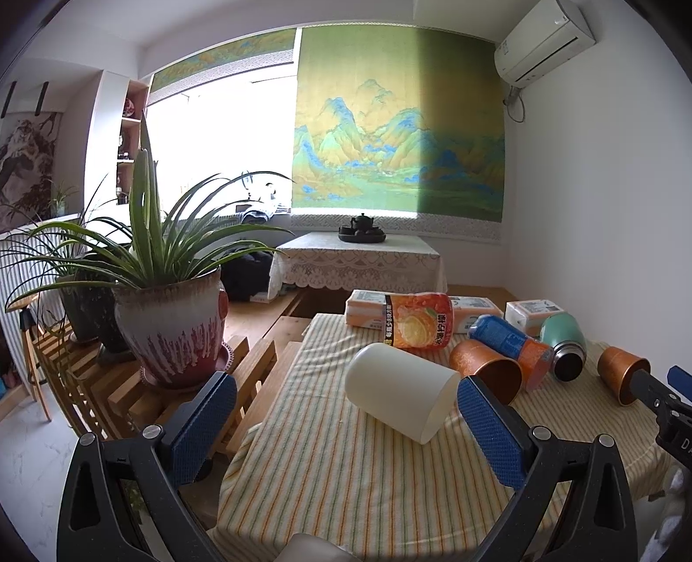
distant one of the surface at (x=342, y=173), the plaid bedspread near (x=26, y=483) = Not in view.
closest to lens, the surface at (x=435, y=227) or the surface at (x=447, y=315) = surface at (x=447, y=315)
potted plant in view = Yes.
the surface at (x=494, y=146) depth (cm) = 150
